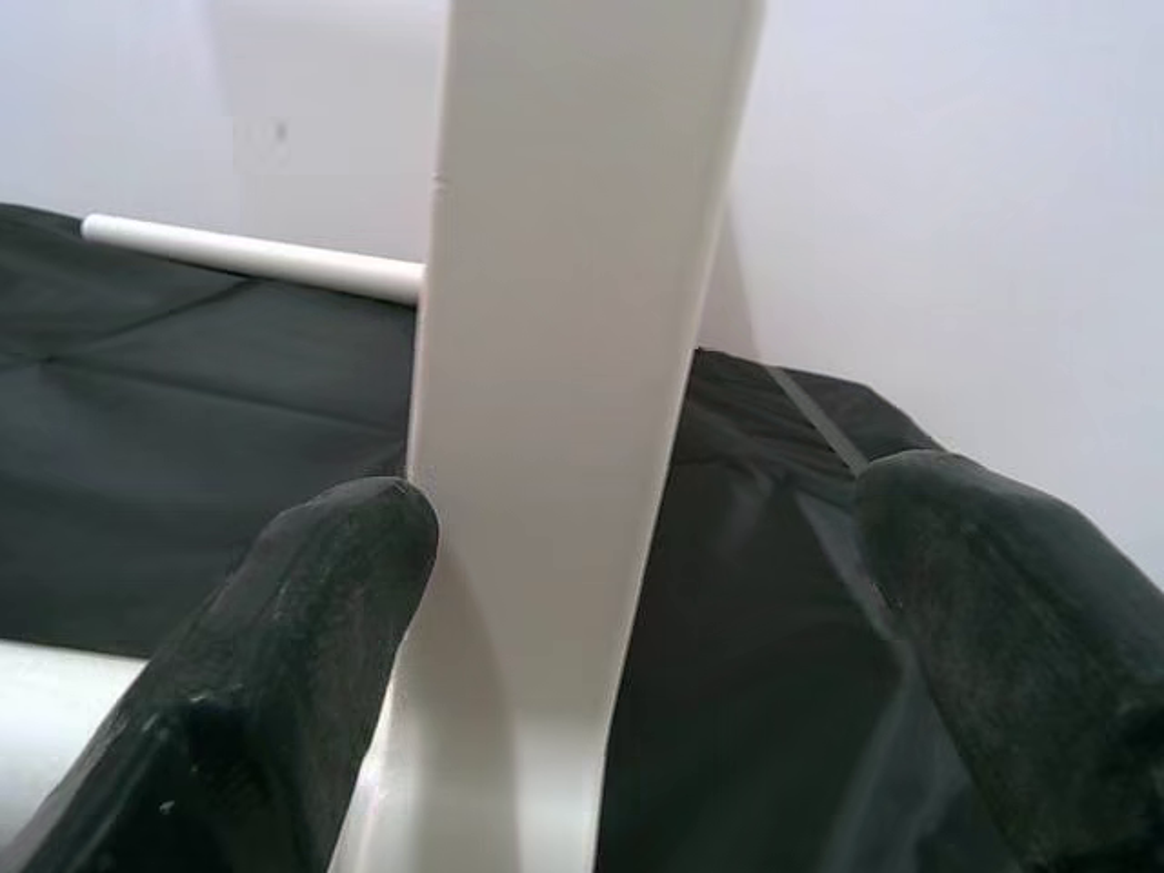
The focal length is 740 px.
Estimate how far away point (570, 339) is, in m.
0.099
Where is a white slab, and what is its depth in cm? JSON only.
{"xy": [592, 113], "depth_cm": 8.9}
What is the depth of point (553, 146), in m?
0.090
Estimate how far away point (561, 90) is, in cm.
8.8
